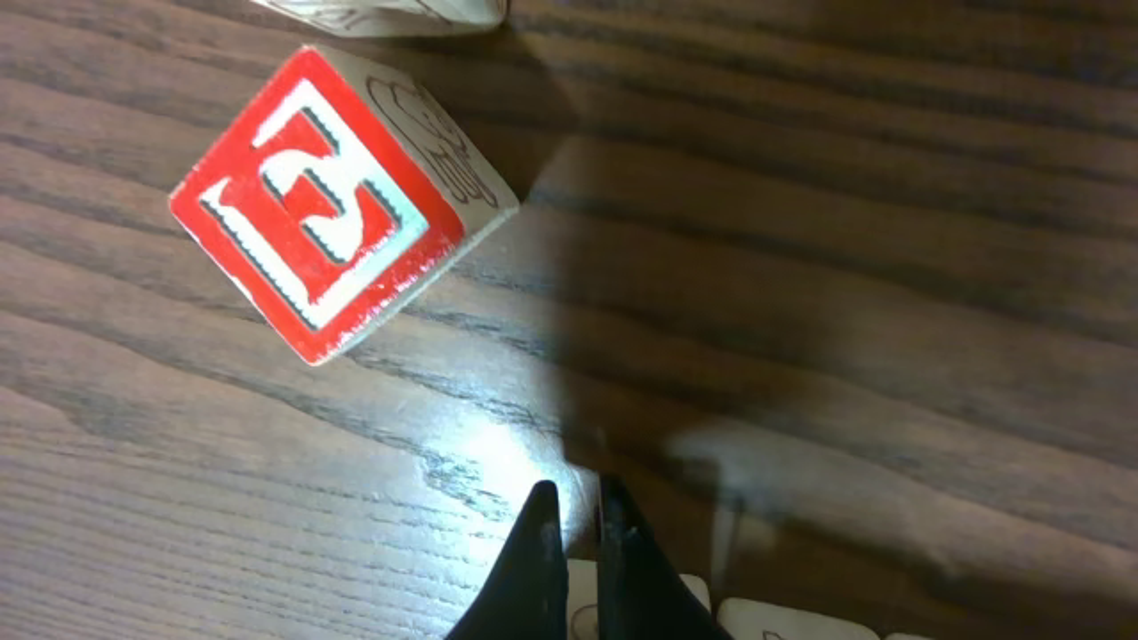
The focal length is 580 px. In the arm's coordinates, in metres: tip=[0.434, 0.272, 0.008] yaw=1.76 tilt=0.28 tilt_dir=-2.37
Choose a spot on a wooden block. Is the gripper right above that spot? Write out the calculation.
Wooden block: at (582, 569)
Going straight down, the gripper lands at: (574, 487)
Offset right in the picture ≈ 0.002 m
Offset up in the picture ≈ -0.018 m
Picture right, in the arm's axes = (cos(yaw), sin(yaw)) = (cos(1.76), sin(1.76)) = (-0.188, 0.982)
Picture up, in the arm's axes = (-sin(yaw), cos(yaw)) = (-0.982, -0.188)
Move = offset right × picture right + offset up × picture up = 0.002 × (-0.188, 0.982) + (-0.018) × (-0.982, -0.188) = (0.017, 0.005) m
New position = tip + move = (0.434, 0.272) + (0.017, 0.005) = (0.451, 0.277) m
Length of the move = √(0.017² + 0.005²) = 0.018 m
Lined up (within 0.02 m)? 0.018 < 0.02, so yes
